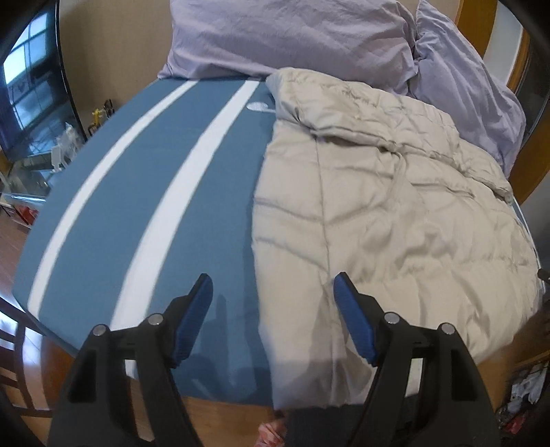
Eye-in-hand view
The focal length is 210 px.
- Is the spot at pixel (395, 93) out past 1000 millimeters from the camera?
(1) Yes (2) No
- (2)
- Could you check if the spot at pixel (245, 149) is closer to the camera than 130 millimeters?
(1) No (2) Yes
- (1)
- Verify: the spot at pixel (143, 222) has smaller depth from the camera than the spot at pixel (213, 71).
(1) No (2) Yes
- (2)
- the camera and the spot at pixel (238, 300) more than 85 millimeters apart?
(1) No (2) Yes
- (2)
